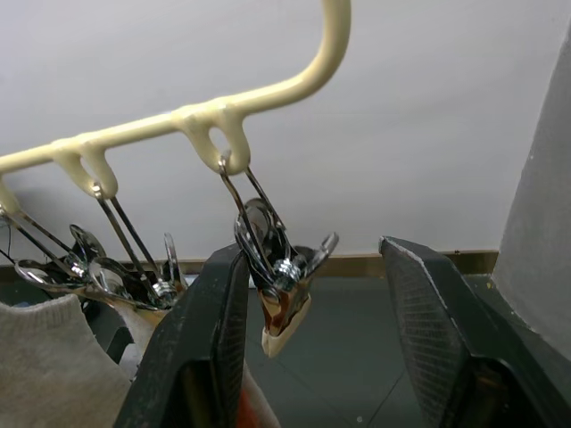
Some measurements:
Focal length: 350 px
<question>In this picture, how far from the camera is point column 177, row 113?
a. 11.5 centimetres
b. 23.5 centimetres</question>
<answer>a.</answer>
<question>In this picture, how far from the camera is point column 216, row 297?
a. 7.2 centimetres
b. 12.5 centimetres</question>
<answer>a.</answer>
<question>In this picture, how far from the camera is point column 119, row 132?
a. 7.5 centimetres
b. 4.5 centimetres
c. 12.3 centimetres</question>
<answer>c.</answer>
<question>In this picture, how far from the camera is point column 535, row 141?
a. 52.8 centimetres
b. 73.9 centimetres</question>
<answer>b.</answer>
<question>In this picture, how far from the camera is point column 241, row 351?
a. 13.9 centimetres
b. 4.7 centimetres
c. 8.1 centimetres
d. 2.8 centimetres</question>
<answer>c.</answer>
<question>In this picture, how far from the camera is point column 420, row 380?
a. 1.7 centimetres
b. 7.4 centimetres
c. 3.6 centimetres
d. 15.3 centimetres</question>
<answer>b.</answer>
